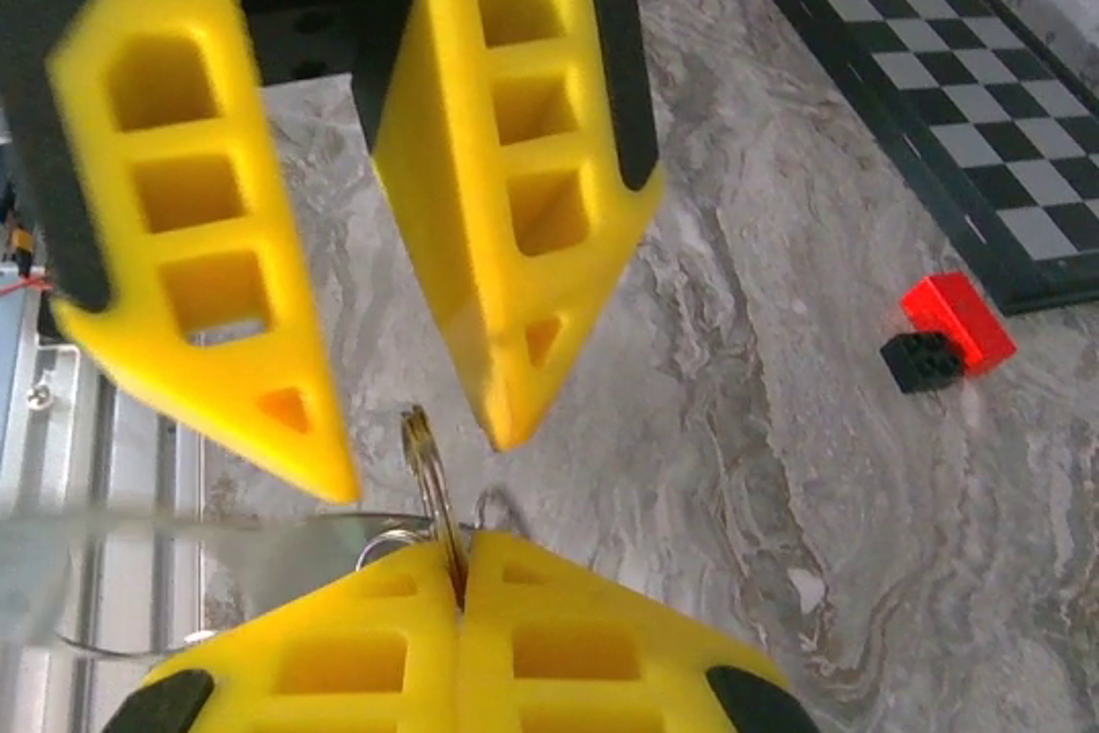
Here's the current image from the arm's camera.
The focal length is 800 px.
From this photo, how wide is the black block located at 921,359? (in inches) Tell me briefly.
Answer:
1.6 inches, roughly.
